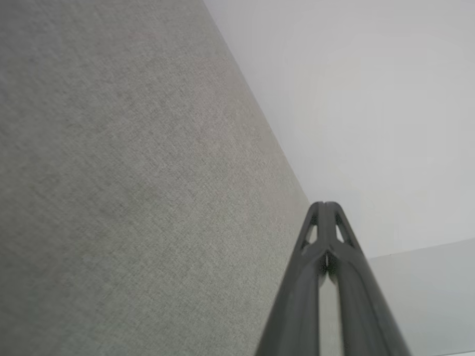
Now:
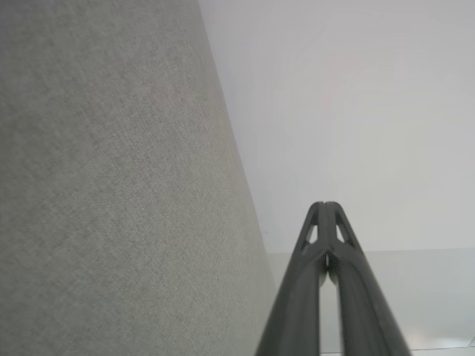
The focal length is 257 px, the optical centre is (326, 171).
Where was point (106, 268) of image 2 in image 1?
[218, 290]
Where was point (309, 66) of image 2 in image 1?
[339, 79]
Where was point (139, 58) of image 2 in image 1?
[203, 122]
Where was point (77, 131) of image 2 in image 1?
[176, 190]
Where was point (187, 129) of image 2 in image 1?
[250, 166]
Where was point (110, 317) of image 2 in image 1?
[228, 329]
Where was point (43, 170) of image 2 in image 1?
[162, 223]
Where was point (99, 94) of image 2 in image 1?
[184, 158]
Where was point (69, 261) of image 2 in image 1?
[192, 288]
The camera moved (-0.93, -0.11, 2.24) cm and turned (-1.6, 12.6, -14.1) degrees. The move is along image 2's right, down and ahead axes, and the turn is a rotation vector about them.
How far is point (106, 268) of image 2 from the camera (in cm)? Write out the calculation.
Same point in image 1: (218, 290)
Lens distortion: too large to triangulate
Depth by eye ~ 15.9 cm
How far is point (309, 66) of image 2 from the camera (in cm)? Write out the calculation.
Same point in image 1: (339, 79)
Lens distortion: small
Corrected for the turn = (339, 79) rotated by (1.6, -12.6, 14.1) degrees = (306, 70)
Shift in y = 70 - 66 = 4 px, too small to triangulate
Depth by eye ~ 48.2 cm
